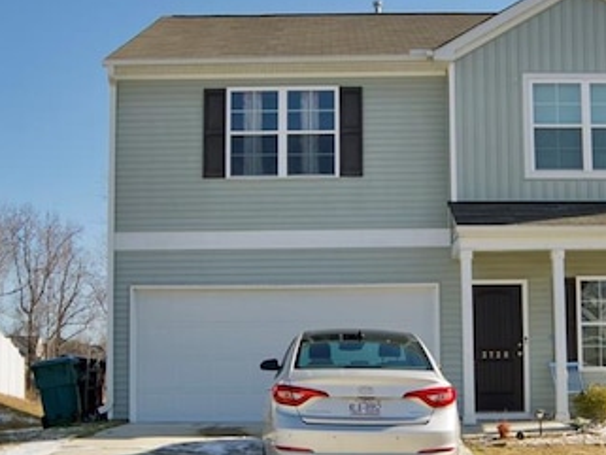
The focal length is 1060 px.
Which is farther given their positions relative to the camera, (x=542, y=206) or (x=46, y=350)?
(x=46, y=350)

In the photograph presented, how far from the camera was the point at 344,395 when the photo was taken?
29.8 ft

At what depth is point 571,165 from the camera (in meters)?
16.2

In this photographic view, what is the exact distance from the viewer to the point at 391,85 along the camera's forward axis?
1670 centimetres

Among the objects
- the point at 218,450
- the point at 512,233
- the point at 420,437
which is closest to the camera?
the point at 420,437

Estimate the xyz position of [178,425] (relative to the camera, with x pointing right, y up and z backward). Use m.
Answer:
(-1.76, -2.82, -15.36)

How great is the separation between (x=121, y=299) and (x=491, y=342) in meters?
5.79

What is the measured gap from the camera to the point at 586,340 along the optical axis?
1634cm

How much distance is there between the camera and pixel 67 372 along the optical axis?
15849 mm

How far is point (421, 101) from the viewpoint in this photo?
16.7 m

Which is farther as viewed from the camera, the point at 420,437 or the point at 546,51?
the point at 546,51

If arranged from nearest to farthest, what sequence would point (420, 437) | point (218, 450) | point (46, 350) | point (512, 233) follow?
point (420, 437), point (218, 450), point (512, 233), point (46, 350)

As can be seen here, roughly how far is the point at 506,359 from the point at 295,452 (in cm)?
792

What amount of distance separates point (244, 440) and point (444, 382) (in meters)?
4.22

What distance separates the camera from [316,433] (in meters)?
9.03

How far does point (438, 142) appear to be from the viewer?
16.5 meters

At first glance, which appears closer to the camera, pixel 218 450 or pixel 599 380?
pixel 218 450

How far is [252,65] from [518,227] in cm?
490

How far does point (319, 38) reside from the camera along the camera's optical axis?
17713 millimetres

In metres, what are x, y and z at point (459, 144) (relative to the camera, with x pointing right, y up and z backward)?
(2.43, 1.29, -16.25)

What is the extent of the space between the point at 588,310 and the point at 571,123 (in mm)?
2969

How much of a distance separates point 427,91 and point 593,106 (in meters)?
2.63

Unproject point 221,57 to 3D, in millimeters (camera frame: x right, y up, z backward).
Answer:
(-1251, 2646, -16609)
